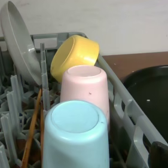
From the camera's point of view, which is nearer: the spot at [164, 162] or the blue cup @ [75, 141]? the spot at [164, 162]
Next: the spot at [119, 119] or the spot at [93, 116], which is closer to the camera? the spot at [93, 116]
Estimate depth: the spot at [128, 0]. 58.4 cm
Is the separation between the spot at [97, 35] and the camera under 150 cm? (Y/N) Y
